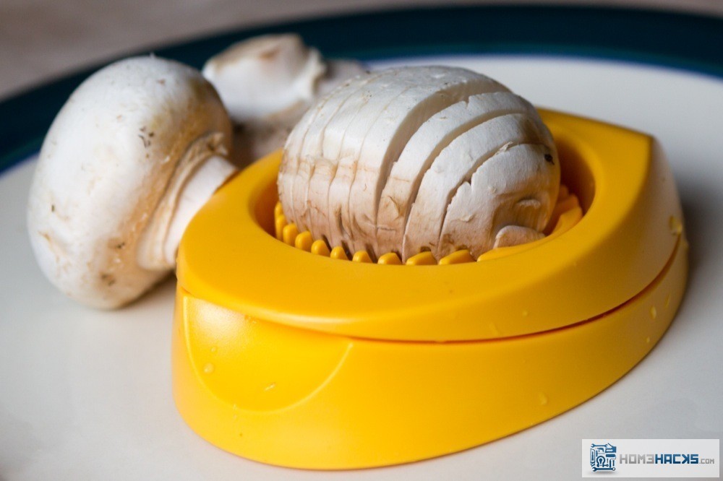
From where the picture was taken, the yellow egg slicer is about 253 millimeters away.
